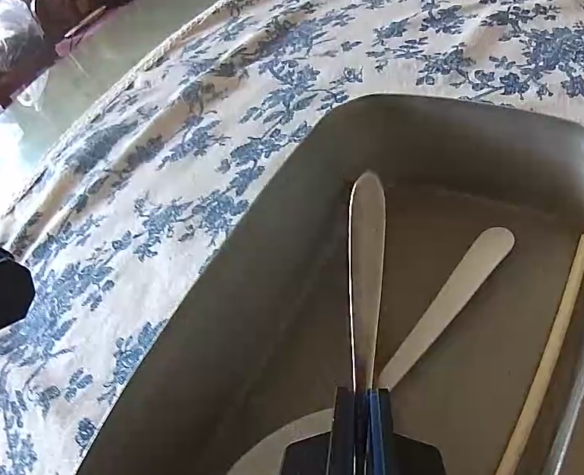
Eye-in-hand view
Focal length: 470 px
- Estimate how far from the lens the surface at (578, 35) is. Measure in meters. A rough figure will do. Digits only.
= 0.28
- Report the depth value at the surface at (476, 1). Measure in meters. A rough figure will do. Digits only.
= 0.36
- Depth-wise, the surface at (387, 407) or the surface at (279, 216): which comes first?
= surface at (387, 407)
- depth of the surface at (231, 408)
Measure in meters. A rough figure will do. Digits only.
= 0.17
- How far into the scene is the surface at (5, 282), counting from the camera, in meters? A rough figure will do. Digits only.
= 0.12
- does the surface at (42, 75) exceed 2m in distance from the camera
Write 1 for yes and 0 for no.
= 0
